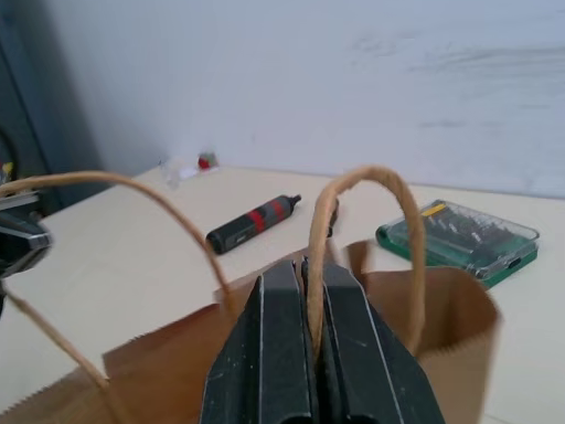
Question: Tell me if pixel (422,50) is nearer to the camera than 40 centimeters. True or false?
Answer: false

Question: Which of these two is further from the camera: pixel (273,290), pixel (523,243)?
Answer: pixel (523,243)

Question: I want the depth gap: how far behind pixel (473,142) is pixel (248,134) (cm)?
Answer: 25.3 centimeters

Question: Distance of pixel (464,161) from the lens (cm)?
Answer: 63.6 centimeters

Question: I'd like the distance from the camera to pixel (309,294). [cm]
Answer: 7.4 centimeters

Question: Estimate the distance that separates pixel (422,50) and pixel (523,243). [cm]
Answer: 30.3 centimeters

